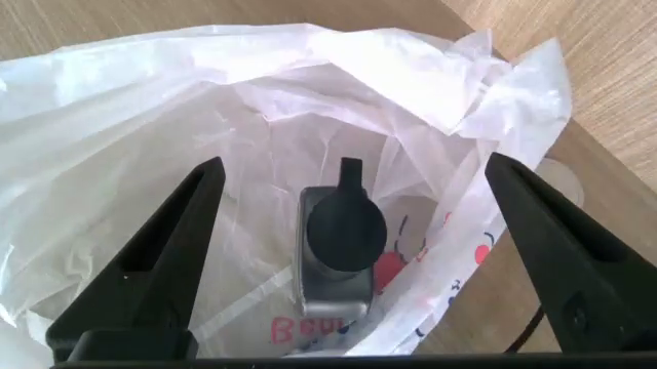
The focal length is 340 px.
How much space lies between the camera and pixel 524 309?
10.51 inches

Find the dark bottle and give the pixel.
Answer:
(337, 246)

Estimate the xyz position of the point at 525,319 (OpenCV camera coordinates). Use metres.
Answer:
(0.159, 0.108, 0.265)

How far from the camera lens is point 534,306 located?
268 millimetres

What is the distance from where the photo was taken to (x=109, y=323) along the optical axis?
0.211ft

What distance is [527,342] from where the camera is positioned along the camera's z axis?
26.0 cm

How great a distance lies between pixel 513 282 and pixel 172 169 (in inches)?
11.26

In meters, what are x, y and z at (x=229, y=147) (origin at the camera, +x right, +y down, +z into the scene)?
(-0.076, -0.029, 0.264)

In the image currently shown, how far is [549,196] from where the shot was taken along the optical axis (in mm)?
96

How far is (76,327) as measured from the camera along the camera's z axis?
6.4 cm

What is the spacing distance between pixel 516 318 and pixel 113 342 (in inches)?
11.44

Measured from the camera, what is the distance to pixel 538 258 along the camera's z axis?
0.306ft

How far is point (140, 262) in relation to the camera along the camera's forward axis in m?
0.082
